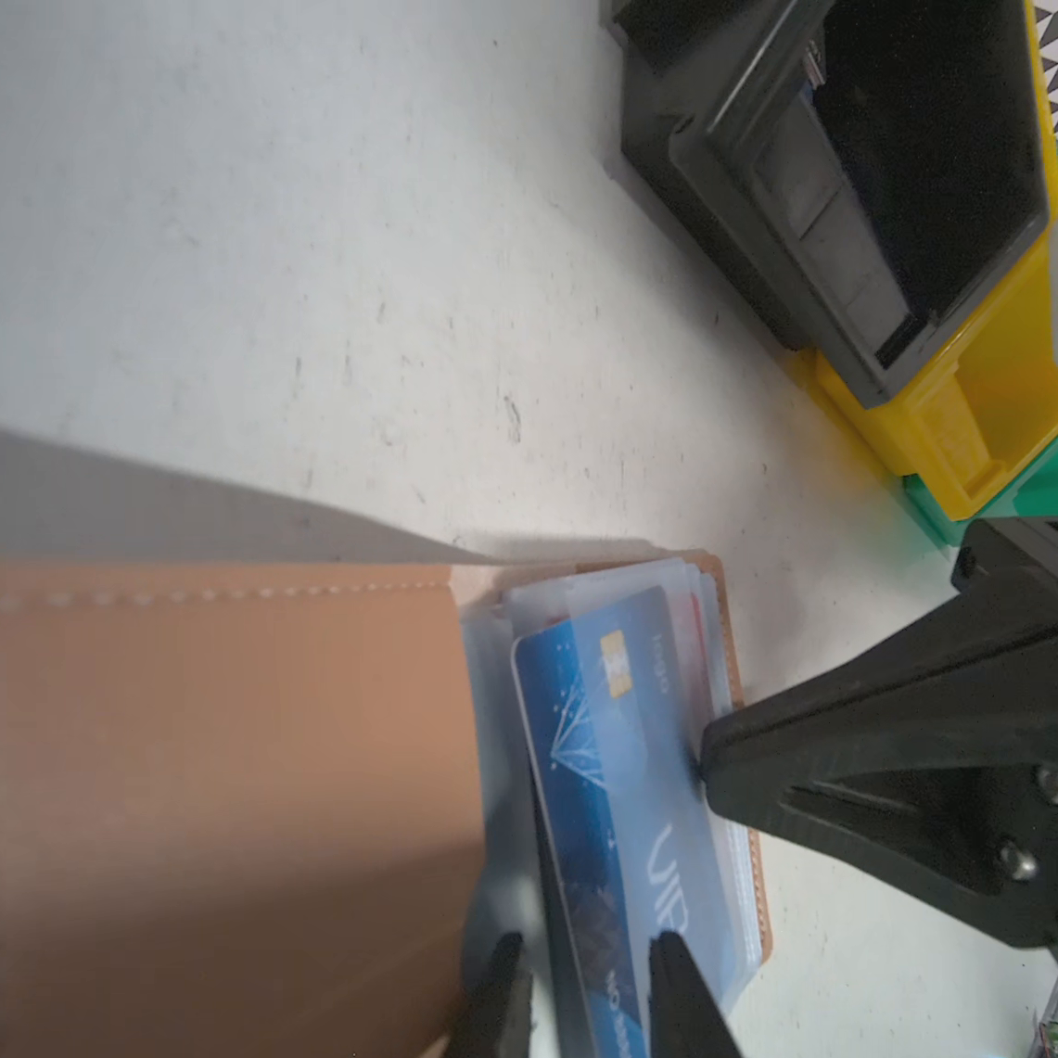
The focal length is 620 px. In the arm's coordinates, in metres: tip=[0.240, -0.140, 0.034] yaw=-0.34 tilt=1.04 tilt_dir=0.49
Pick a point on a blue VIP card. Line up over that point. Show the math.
Blue VIP card: pixel (600, 689)
Spot straight below the gripper: (481, 923)
Error right in the picture ≈ 0.018 m
Error up in the picture ≈ 0.037 m
Picture right, in the arm's axes = (cos(yaw), sin(yaw)) = (cos(-0.34), sin(-0.34)) = (0.943, -0.333)
Picture up, in the arm's axes = (-sin(yaw), cos(yaw)) = (0.333, 0.943)
Move = error right × picture right + error up × picture up = 0.018 × (0.943, -0.333) + 0.037 × (0.333, 0.943) = (0.029, 0.029) m
Goal = tip + move = (0.240, -0.140) + (0.029, 0.029) = (0.269, -0.111) m
Length of the move = √(0.029² + 0.029²) = 0.041 m
Lined up before the move (within 0.02 m)? 0.041 ≥ 0.02, so no
